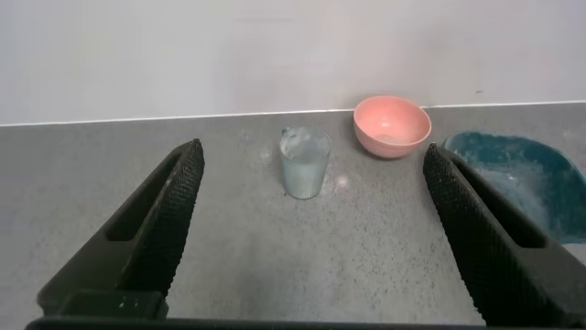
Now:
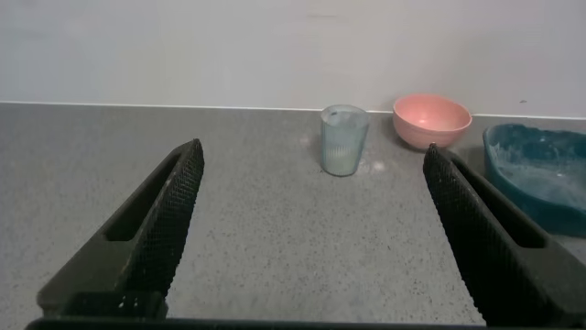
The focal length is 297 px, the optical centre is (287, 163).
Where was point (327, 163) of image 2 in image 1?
[290, 186]
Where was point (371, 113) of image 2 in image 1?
[331, 112]
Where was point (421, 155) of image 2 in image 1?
[383, 163]
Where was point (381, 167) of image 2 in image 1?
[345, 182]
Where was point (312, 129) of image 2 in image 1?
[272, 140]
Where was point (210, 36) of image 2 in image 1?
[144, 44]
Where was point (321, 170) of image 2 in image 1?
[285, 194]
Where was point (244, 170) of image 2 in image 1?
[204, 201]
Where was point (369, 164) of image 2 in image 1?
[333, 180]
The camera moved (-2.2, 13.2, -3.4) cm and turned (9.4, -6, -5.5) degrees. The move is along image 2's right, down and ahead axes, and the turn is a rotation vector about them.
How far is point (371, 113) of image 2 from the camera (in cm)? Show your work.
Match in image 1: (331, 112)
Lens distortion: small
Without the rotation = (331, 112) rotated by (-9.4, 6, 5.5) degrees = (365, 167)
Parallax in y = 167 - 113 = 54 px
Pixels from centre = 167 - 163 = 4 px
Depth = (focal length · move down - pixels from centre · move ahead) / parallax = (297 · 13.2 - 4 · (-3.4)) / 54 = (3920.4 - (-13.6)) / 54 = 3934 / 54 = 72.9 cm
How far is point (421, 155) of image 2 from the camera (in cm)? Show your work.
Match in image 1: (383, 163)
Lens distortion: small
Without the rotation = (383, 163) rotated by (-9.4, 6, 5.5) degrees = (418, 225)
Parallax in y = 225 - 155 = 70 px
Pixels from centre = 225 - 163 = 62 px
Depth = (focal length · move down - pixels from centre · move ahead) / parallax = (297 · 13.2 - 62 · (-3.4)) / 70 = (3920.4 - (-210.8)) / 70 = 4131.2 / 70 = 59.0 cm
